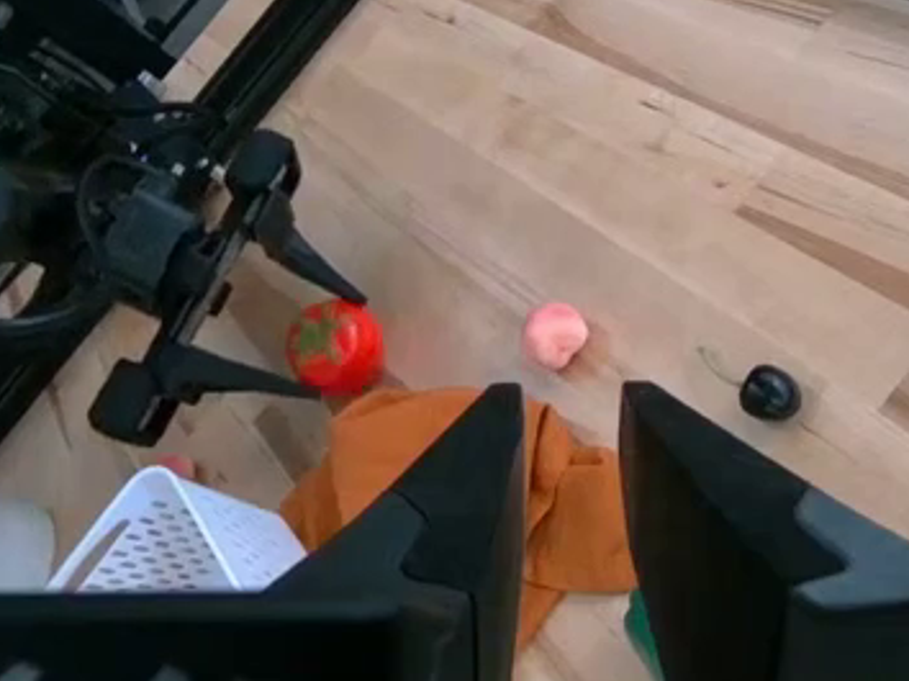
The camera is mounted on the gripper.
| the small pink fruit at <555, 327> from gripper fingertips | 12.2 inches |
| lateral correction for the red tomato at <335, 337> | left |
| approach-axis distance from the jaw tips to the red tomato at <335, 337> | 12.8 inches |
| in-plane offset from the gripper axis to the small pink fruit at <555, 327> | 0.6 inches right, 4.6 inches down |
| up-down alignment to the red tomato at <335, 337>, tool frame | 5.6 inches down |
